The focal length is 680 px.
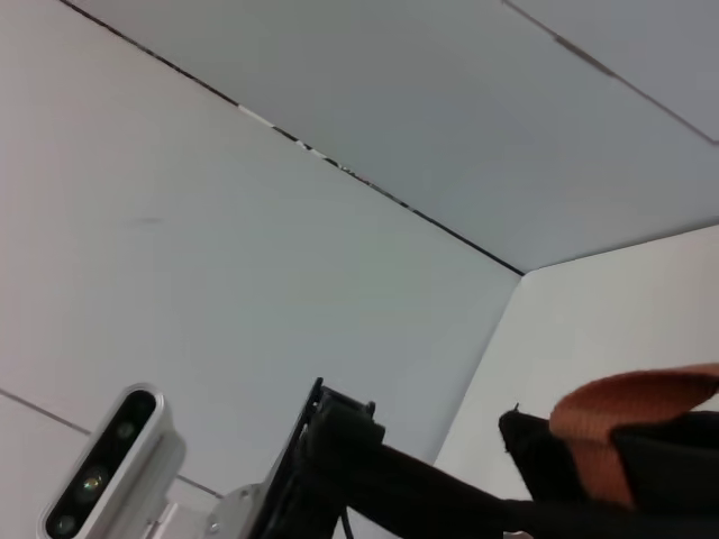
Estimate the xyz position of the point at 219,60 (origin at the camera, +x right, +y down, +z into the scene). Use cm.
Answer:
(-15.7, -22.4, 72.7)

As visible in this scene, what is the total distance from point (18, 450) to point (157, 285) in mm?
224

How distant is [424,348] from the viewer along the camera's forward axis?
2.756ft

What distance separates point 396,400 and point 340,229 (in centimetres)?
21.9

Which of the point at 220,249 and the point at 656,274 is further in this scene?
the point at 220,249

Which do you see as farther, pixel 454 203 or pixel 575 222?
pixel 454 203

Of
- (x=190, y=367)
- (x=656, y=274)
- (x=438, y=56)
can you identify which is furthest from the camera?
(x=190, y=367)

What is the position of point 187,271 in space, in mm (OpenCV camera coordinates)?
(-206, 0, 782)

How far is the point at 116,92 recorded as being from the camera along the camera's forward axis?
78.2 centimetres

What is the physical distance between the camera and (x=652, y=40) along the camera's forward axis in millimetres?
425

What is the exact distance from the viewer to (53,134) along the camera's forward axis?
764 mm

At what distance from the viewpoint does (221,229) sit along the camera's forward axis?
2.607 ft

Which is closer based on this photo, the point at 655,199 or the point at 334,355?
the point at 655,199

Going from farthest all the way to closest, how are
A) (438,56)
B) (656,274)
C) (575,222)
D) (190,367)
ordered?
(190,367) → (575,222) → (656,274) → (438,56)

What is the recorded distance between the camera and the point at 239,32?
0.652 meters

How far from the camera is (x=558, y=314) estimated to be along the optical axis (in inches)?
28.63

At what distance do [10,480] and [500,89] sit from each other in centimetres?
63.2

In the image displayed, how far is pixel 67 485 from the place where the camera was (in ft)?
1.029

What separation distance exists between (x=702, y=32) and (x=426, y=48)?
207 mm

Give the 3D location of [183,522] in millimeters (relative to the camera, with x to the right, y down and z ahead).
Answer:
(-92, 126, 343)

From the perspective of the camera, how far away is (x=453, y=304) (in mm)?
853

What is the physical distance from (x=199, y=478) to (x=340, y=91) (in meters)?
0.452

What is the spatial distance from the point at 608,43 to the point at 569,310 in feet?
1.088
